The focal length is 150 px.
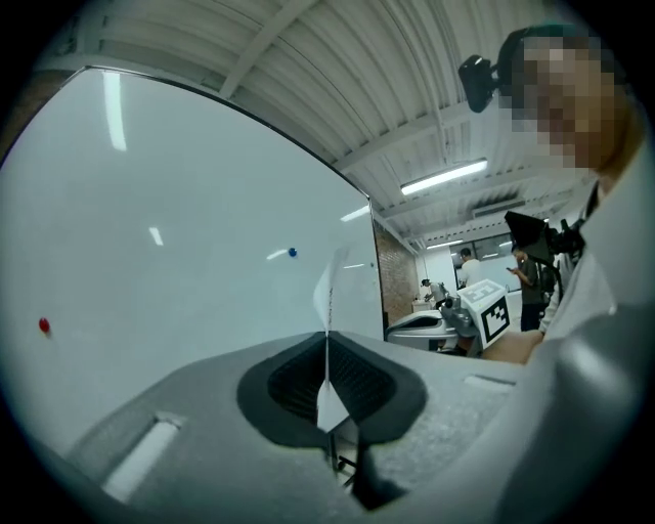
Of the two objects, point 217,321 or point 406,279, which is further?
point 406,279

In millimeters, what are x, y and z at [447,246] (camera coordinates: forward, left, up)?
(3954, -3585, 428)

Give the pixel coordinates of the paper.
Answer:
(328,302)

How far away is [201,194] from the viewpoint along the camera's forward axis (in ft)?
0.697

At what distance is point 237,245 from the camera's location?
0.254 metres

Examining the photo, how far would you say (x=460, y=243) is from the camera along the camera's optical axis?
3832mm

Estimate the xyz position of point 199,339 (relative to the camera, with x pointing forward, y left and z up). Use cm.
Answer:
(17.8, 19.5, -12.0)

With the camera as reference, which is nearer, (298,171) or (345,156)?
(298,171)

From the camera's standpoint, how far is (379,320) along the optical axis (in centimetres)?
59.6

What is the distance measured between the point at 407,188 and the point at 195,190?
221.2 centimetres

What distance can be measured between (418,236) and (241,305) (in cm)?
448.3

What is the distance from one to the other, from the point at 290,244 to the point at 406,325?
0.940ft

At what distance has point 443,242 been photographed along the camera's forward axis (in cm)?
396.8

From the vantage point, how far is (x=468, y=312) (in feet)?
0.595

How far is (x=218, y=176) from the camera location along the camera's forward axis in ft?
0.780

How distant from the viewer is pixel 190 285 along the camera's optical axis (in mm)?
187

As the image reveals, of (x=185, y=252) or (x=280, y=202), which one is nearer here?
(x=185, y=252)

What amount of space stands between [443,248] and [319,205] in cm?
501.3
